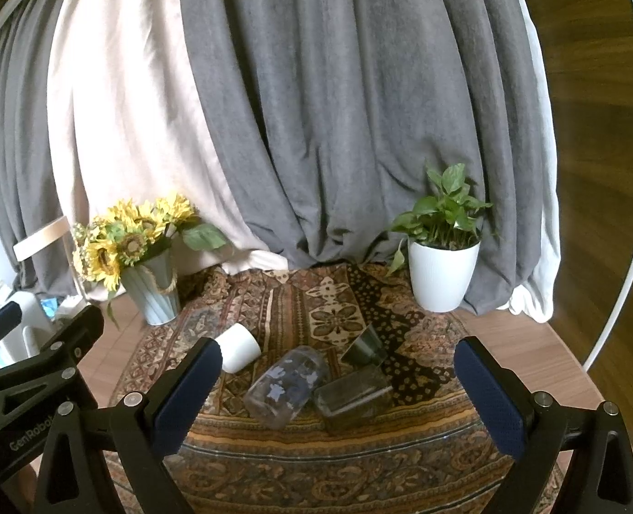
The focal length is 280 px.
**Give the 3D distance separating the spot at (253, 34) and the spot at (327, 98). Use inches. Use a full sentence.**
The segment joining the spot at (253, 34) and the spot at (327, 98) has a length of 7.8 inches.

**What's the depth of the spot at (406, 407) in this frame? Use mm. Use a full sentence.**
Relative to the camera, the spot at (406, 407) sits at a depth of 339 millimetres.

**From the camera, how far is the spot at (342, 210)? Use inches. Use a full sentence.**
From the viewpoint of this photo, the spot at (342, 210) is 20.9 inches away.

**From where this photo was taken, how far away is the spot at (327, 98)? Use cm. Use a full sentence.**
Measured from the camera, the spot at (327, 98) is 46.3 centimetres away.

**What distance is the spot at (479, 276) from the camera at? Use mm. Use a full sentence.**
The spot at (479, 276) has a depth from the camera of 492 millimetres.

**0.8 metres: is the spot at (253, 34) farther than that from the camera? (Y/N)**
N

